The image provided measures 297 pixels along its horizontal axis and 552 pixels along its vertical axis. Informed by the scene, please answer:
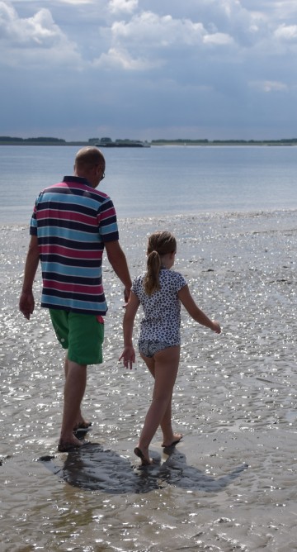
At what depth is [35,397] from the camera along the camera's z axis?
251 inches

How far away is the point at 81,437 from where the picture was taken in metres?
5.54

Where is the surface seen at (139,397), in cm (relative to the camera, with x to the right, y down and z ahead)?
(-7, 90, 636)

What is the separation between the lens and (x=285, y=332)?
28.0ft

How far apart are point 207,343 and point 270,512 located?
3.86m

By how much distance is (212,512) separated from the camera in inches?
170

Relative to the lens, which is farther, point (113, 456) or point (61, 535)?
point (113, 456)

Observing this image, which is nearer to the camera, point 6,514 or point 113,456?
point 6,514

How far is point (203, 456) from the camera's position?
5145 mm

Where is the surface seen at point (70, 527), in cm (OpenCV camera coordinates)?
(-38, 122, 418)

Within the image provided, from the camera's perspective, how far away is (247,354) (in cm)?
765

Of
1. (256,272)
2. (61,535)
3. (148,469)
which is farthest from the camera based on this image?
(256,272)

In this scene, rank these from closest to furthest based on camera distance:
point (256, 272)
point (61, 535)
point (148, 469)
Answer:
1. point (61, 535)
2. point (148, 469)
3. point (256, 272)

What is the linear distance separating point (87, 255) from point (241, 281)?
23.1 feet

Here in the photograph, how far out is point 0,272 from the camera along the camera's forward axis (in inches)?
530

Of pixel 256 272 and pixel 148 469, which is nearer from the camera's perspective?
pixel 148 469

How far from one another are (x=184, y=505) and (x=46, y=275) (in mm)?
1705

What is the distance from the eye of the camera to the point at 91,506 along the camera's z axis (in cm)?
443

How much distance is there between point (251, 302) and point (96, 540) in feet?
21.5

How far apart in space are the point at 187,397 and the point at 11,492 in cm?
203

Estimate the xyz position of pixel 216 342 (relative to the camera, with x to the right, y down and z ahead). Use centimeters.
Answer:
(64, 63, 813)

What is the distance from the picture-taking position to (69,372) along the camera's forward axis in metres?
5.34

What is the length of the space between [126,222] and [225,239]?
641 cm
